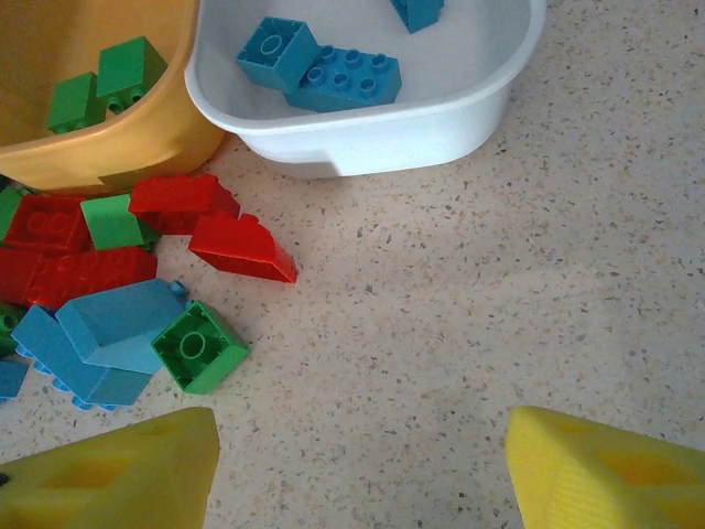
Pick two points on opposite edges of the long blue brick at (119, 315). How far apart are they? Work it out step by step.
Real size: about 3.9 cm
Edge pixels: (111, 366), (124, 287)
Size in the image = sqrt((124 - 111)^2 + (366 - 287)^2) = 80 px
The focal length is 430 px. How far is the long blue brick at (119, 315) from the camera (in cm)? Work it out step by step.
Distance from the camera = focal length * real size / size in the image = 430 * 3.9 / 80 = 21.0 cm
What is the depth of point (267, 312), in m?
0.225
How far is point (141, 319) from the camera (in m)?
0.205
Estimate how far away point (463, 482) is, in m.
0.180
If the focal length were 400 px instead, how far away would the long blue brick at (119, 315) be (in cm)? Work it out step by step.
Distance from the camera = focal length * real size / size in the image = 400 * 3.9 / 80 = 19.5 cm
